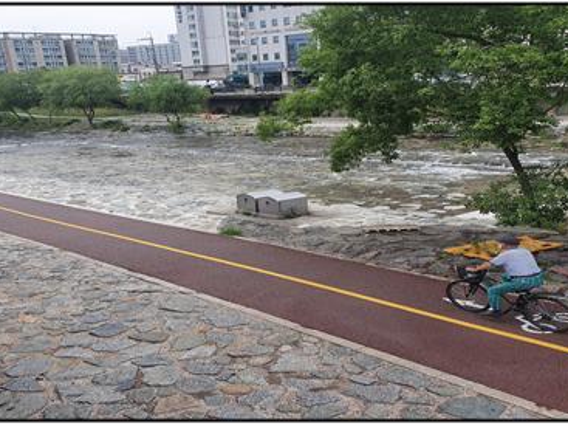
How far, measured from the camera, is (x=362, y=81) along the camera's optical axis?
41.0 feet

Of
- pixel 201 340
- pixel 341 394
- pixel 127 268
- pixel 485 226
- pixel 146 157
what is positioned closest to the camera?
pixel 341 394

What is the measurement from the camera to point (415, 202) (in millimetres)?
24323

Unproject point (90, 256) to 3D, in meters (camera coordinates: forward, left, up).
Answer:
(15.67, 5.20, -1.17)

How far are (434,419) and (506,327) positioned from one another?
3.09 meters

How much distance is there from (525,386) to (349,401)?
2345 millimetres

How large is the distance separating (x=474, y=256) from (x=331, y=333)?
16.3ft

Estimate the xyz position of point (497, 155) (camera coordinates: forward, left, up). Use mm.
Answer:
(34883, -12128, 3266)

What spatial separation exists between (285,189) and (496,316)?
19.2 m

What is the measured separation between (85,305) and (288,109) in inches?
265

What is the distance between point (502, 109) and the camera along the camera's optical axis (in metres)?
10.6

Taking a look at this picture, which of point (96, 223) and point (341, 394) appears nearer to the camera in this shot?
point (341, 394)

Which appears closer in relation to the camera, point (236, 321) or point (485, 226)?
point (236, 321)

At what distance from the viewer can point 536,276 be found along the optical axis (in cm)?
967

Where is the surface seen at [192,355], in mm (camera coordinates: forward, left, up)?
(9420, 1461, -2274)

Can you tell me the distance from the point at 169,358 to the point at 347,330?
3.02 metres

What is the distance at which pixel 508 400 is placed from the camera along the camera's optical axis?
7767mm

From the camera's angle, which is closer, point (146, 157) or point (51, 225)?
point (51, 225)

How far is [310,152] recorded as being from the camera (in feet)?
136

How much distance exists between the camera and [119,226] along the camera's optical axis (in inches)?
741

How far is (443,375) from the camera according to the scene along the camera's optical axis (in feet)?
27.8

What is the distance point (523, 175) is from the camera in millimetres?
12404

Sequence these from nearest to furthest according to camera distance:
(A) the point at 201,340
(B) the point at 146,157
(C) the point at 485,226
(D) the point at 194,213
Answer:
(A) the point at 201,340 < (C) the point at 485,226 < (D) the point at 194,213 < (B) the point at 146,157
